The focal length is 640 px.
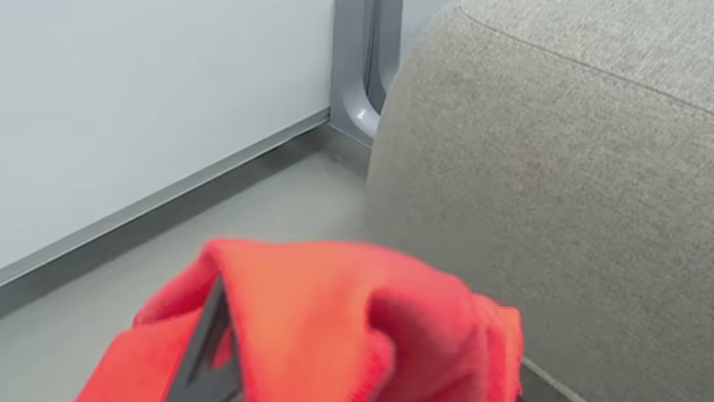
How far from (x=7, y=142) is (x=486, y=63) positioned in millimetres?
388

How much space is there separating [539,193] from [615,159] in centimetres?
4.9

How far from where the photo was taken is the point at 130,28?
55.6 centimetres

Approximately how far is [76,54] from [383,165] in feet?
0.912

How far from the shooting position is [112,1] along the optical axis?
1.739 ft

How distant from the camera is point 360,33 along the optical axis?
777 mm

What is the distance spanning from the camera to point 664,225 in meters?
0.384

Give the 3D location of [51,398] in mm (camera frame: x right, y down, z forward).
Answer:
(-281, 183, 540)

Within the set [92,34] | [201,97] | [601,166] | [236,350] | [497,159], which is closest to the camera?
[236,350]

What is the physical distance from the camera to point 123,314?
0.626 m

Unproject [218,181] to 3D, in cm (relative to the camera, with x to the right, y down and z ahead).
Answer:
(-17.8, -2.7, 81.0)

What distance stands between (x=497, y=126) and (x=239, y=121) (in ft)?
1.171

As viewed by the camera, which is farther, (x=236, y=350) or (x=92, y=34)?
(x=92, y=34)

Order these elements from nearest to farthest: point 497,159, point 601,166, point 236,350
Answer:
point 236,350, point 601,166, point 497,159

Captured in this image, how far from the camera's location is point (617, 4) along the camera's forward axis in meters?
0.435

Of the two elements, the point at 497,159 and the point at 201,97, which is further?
the point at 201,97

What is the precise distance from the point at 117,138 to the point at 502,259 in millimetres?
371

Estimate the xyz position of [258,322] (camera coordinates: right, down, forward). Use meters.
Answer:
(-0.013, 0.017, 0.085)

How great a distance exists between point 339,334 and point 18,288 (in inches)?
26.32

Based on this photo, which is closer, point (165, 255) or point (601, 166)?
point (601, 166)

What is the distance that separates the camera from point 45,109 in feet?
1.723

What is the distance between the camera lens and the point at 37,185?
1.810 feet

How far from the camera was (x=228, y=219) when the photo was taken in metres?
0.756
